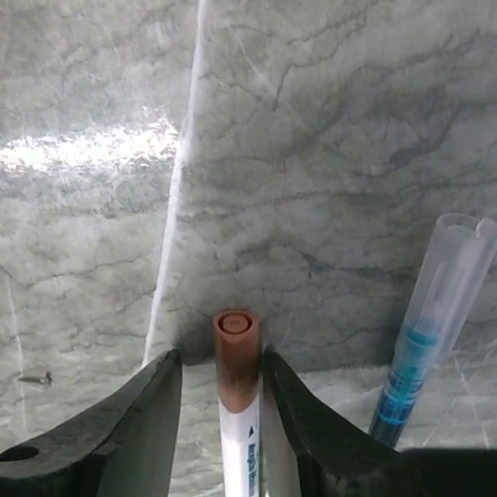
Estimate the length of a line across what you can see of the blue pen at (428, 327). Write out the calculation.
True size ≈ 1.4 cm
Opposite edges: (404, 318), (455, 339)
Size in the image = √((455 - 404)² + (339 - 318)²) = 55 px
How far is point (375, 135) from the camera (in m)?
0.103
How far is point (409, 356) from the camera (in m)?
0.128
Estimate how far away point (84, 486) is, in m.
0.064
